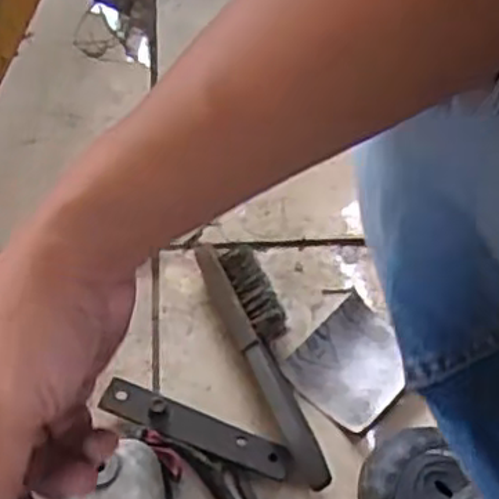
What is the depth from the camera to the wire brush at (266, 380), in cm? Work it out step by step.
Opposite edges: (204, 244), (318, 491)
Actual size across the line of sight ≈ 23.0 cm
Size in pixels = √((318 − 204)² + (491 − 244)²) = 272 px
Focal length ≈ 840 px
Distance = focal length × actual size ÷ size in pixels = 840 × 23.0 ÷ 272 = 71.0 cm
